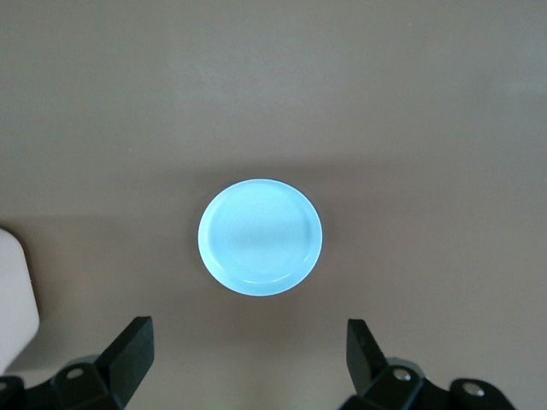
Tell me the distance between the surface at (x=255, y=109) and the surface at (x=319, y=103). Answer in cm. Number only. 9.2
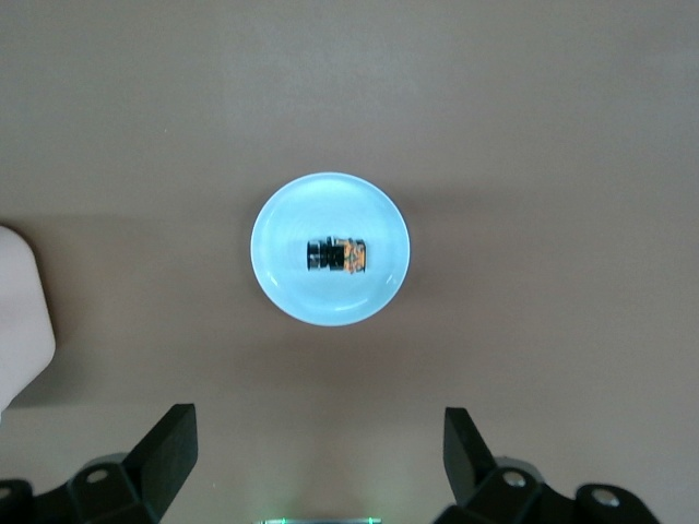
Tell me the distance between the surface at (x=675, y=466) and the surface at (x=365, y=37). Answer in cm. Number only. 73.3
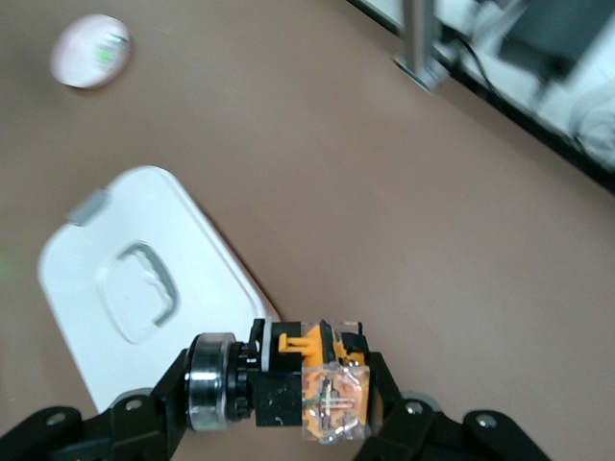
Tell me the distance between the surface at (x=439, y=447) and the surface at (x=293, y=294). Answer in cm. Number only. 48.1
